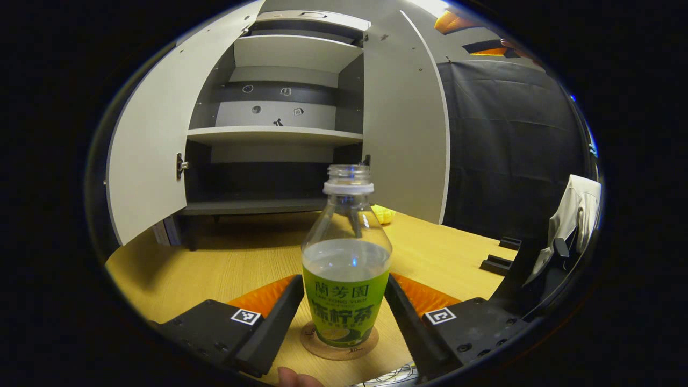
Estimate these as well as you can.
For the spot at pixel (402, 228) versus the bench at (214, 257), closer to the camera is the bench at (214, 257).
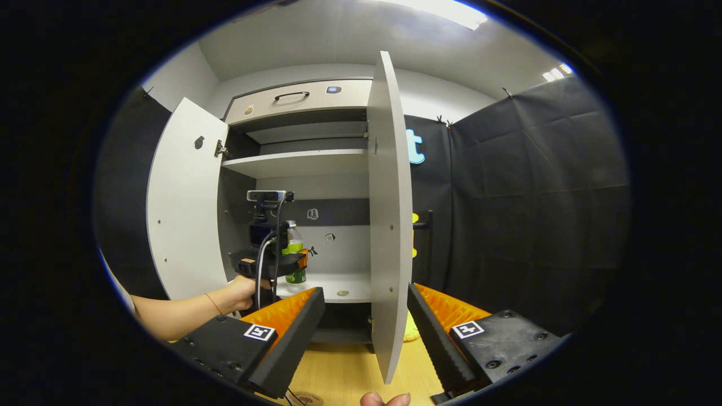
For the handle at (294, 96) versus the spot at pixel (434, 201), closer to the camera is the handle at (294, 96).
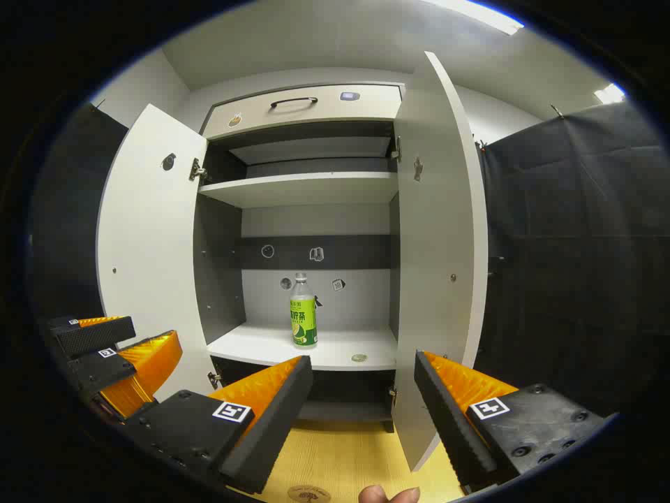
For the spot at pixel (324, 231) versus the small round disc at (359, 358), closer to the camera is the small round disc at (359, 358).
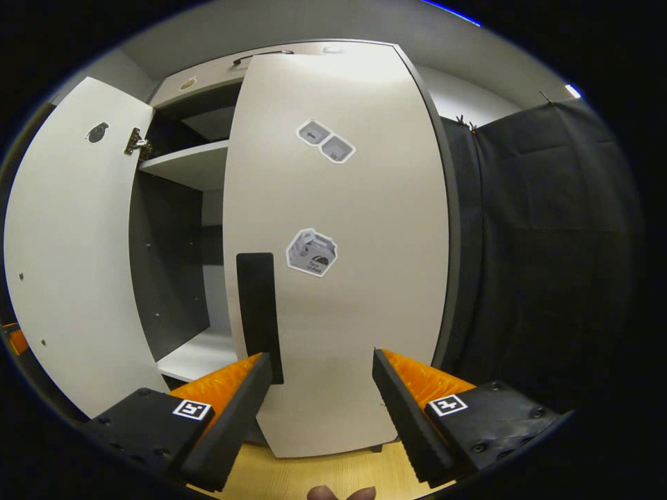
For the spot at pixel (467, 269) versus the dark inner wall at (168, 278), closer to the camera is the dark inner wall at (168, 278).
